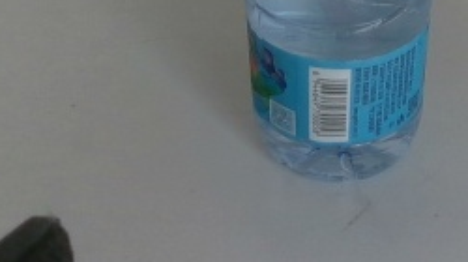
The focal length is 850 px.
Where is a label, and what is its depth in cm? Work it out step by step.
Location: (330, 101)
Opposite edges: (251, 86), (421, 88)
Span in pixels = √((421 - 251)² + (88 - 86)²) = 170 px
Actual span ≈ 6.1 cm
Depth = focal length × actual span / span in pixels = 850 × 6.1 / 170 = 30.5 cm
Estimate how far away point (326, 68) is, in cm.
27.9
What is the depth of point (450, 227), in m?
0.305
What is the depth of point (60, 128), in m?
0.346
